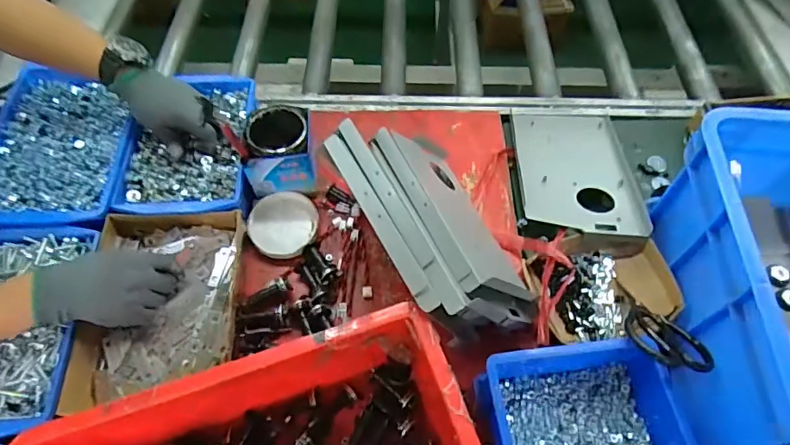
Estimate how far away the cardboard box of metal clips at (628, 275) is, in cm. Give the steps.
Opposite edges: (532, 291), (665, 259)
True size ≈ 18.1 cm
Size in pixels = √((665 − 532)² + (291 − 259)²) = 137 px
Focal length ≈ 480 px
Depth = focal length × true size / size in pixels = 480 × 18.1 / 137 = 63.4 cm
